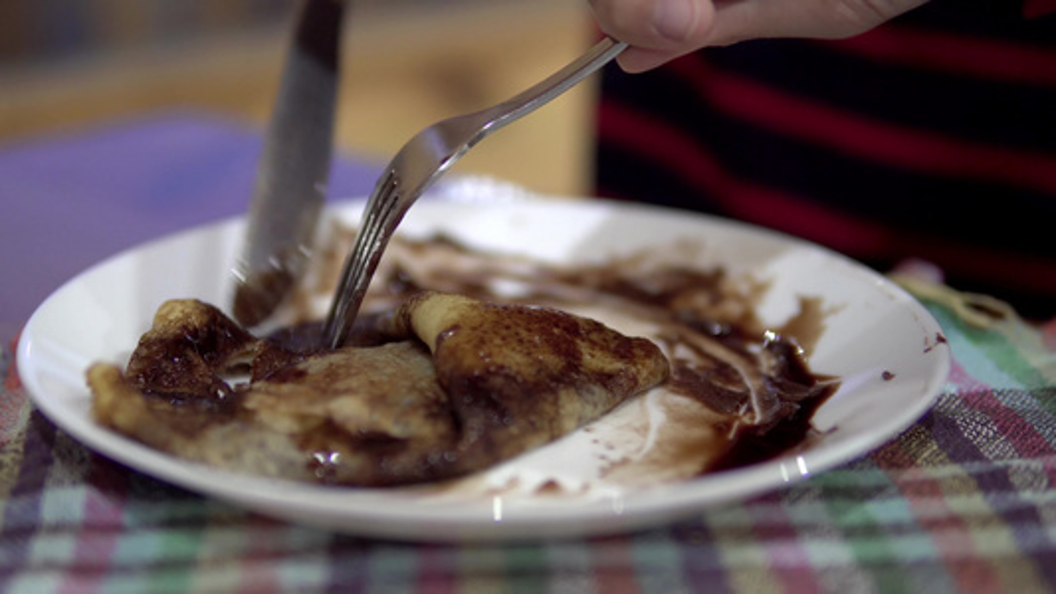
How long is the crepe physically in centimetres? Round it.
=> 15 centimeters
